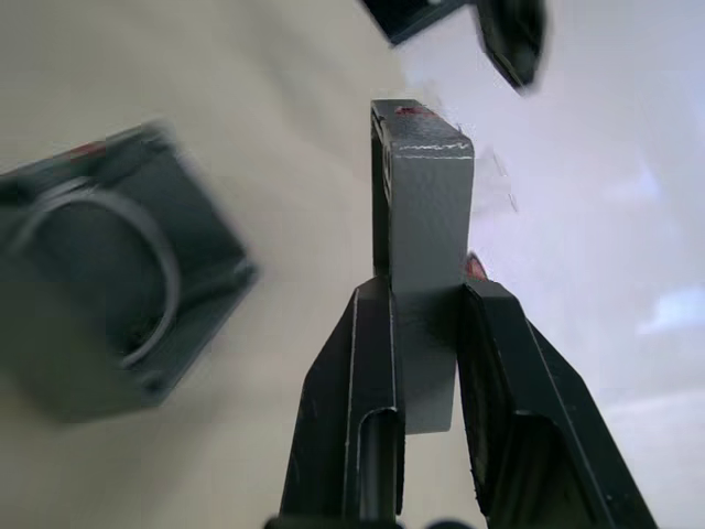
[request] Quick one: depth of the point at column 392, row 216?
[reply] 0.082 m
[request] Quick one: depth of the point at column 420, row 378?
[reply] 0.093 m
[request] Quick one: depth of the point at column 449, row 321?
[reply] 0.089 m
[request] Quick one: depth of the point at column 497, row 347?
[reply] 0.067 m
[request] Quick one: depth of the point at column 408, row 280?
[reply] 0.086 m
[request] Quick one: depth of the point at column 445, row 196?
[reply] 0.081 m
